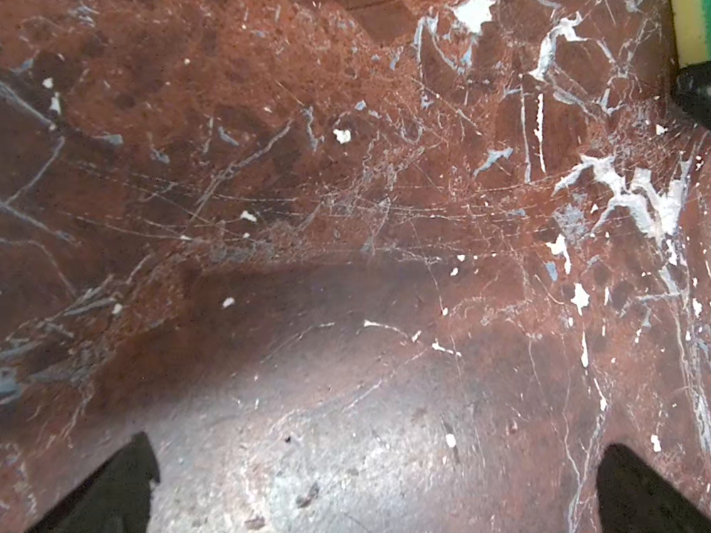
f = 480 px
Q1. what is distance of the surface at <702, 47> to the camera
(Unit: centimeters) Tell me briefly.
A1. The surface at <702, 47> lies at roughly 22.0 centimeters from the camera.

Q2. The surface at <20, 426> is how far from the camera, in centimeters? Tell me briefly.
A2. The surface at <20, 426> sits 13.6 centimeters from the camera.

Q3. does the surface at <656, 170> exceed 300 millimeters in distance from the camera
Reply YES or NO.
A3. NO

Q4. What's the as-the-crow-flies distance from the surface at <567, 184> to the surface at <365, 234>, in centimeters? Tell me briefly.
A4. The Euclidean distance from the surface at <567, 184> to the surface at <365, 234> measures 10.0 centimeters.

